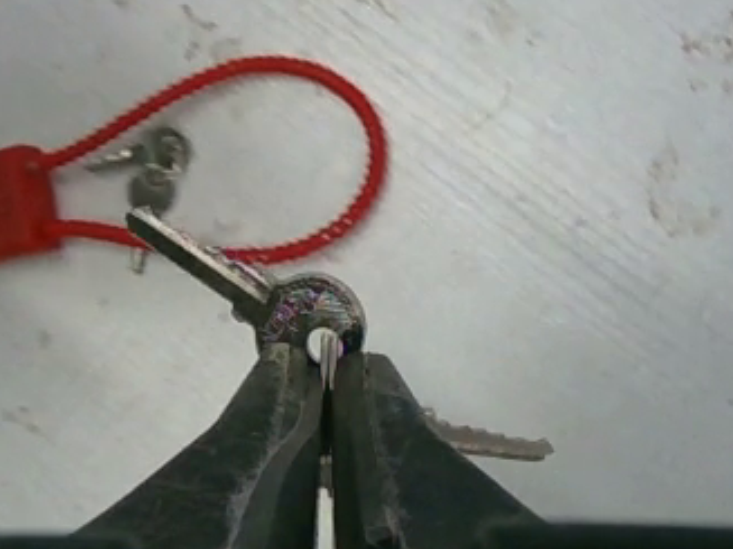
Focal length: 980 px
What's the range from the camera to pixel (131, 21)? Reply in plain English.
Approximately 30.5 cm.

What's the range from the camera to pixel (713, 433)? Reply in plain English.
Approximately 26.6 cm.

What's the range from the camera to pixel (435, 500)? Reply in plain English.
Approximately 8.8 cm.

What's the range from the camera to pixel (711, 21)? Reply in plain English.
Approximately 27.2 cm.

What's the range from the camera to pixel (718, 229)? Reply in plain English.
Approximately 26.9 cm.

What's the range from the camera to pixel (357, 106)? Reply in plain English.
Approximately 28.7 cm.

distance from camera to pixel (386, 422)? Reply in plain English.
I'd estimate 11.1 cm.

